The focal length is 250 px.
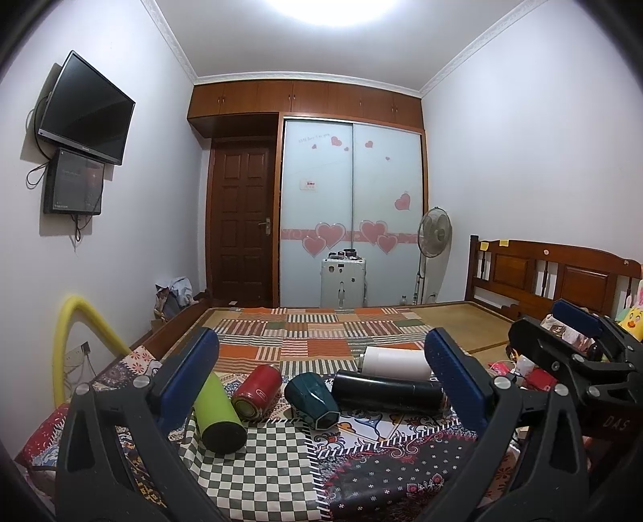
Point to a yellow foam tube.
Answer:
(76, 304)

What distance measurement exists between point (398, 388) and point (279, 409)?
0.211 m

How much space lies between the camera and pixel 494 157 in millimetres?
1373

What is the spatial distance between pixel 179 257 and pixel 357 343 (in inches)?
81.06

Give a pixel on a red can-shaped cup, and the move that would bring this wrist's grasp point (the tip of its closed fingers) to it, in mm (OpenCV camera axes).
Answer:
[257, 392], offset (-104, 181, 218)

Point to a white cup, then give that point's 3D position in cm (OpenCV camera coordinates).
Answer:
(396, 362), at (13.8, 19.4, 41.7)

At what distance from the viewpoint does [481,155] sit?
59.79 inches

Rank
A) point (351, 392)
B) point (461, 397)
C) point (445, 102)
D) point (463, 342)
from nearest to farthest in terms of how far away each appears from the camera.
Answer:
point (461, 397), point (351, 392), point (463, 342), point (445, 102)

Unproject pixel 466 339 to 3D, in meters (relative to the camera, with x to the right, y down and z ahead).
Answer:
(0.732, 0.411, 1.051)

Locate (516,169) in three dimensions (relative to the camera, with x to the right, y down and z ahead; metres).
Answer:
(1.283, -0.590, 1.176)

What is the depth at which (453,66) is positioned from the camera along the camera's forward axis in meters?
1.562

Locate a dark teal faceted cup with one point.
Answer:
[314, 400]

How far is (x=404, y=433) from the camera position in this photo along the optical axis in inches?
11.95

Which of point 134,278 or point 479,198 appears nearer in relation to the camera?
point 134,278

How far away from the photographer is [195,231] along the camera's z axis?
269.3 cm

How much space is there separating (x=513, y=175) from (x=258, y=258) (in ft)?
8.885

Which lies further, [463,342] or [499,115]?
[499,115]

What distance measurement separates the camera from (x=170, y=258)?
6.722 ft

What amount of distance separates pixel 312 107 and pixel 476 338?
246.0cm

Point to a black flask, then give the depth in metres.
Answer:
(388, 392), 0.354 metres

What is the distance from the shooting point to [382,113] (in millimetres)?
2297

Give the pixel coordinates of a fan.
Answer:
[434,233]

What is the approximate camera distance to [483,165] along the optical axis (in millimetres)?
1511
